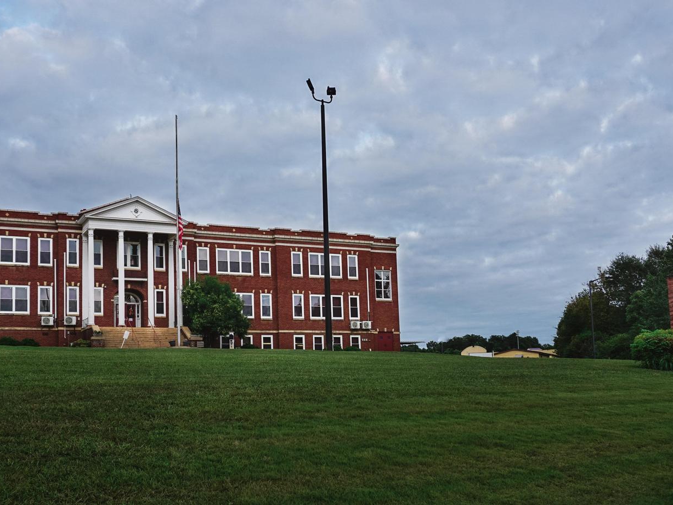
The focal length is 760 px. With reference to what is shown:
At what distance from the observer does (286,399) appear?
13.0m

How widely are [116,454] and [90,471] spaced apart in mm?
689

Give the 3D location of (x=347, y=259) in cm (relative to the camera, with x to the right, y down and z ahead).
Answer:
(84, 59, 5998)

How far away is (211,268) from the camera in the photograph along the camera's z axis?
54864 mm

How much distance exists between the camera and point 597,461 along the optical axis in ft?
35.0

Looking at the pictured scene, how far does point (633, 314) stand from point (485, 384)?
189 feet

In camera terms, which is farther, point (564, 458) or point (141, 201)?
point (141, 201)

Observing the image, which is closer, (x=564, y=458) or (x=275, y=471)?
(x=275, y=471)

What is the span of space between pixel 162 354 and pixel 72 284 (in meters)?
28.1

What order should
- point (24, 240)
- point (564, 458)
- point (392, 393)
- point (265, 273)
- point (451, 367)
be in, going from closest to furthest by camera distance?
1. point (564, 458)
2. point (392, 393)
3. point (451, 367)
4. point (24, 240)
5. point (265, 273)

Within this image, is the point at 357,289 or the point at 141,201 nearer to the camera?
the point at 141,201

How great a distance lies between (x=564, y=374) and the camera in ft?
64.4

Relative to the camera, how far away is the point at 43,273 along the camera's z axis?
1908 inches

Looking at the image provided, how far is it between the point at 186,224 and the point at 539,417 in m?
42.9

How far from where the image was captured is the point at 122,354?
23114mm

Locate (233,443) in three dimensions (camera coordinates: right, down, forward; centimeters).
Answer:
(-135, 249, 985)

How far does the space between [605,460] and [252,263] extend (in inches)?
1846

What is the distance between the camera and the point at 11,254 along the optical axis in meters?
47.7

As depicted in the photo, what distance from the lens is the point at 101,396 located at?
41.0 ft

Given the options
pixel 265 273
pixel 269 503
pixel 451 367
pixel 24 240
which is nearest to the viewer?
pixel 269 503

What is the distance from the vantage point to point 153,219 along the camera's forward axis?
49751 mm

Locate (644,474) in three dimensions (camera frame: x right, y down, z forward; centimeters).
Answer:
(409, 295, 1030)

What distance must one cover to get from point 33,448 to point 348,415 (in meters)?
4.91
